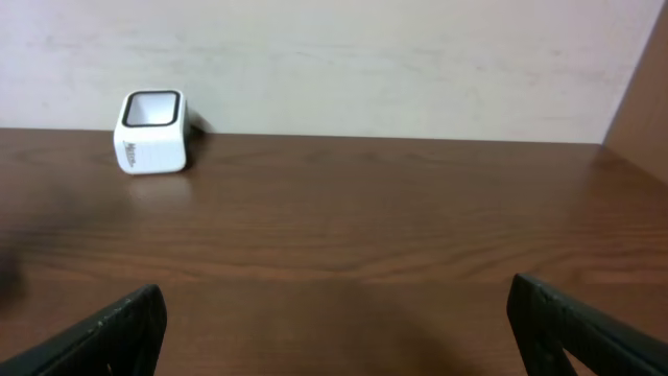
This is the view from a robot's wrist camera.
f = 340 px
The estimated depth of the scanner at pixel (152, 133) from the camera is 45 centimeters.
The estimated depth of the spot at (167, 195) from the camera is 43 centimeters.
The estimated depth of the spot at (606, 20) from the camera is 52 centimeters.
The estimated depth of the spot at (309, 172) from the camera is 50 centimeters.
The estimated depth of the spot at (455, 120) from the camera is 60 centimeters.
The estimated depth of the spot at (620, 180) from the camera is 51 centimeters.
